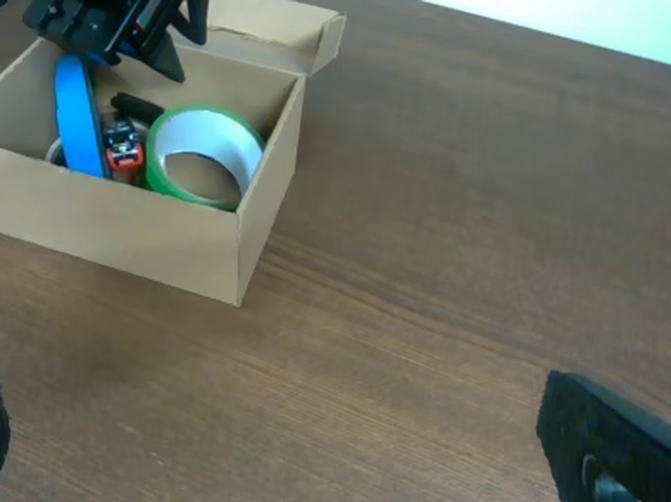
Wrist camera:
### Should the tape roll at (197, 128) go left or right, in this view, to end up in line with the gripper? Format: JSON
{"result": "right"}

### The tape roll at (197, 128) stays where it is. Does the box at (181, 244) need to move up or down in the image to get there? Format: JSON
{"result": "up"}

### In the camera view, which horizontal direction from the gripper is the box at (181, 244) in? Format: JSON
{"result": "left"}

